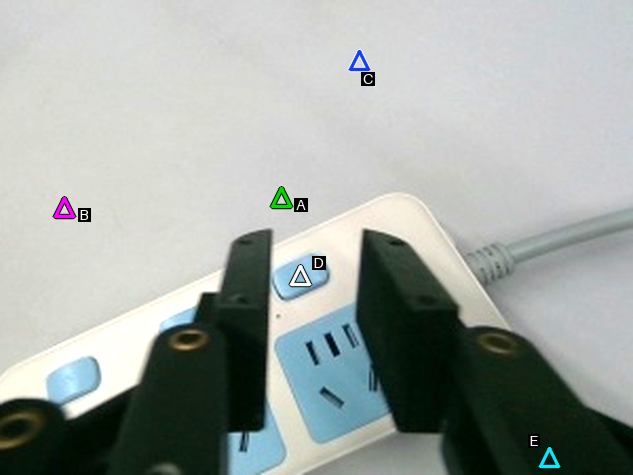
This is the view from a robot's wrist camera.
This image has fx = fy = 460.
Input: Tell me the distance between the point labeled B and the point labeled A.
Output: Best guess: 4.3 in.
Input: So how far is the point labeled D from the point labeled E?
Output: Close to 4.2 in.
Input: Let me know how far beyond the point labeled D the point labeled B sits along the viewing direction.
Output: 2.3 in more distance.
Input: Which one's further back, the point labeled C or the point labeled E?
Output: The point labeled C.
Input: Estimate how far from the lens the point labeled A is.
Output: About 7.8 in.
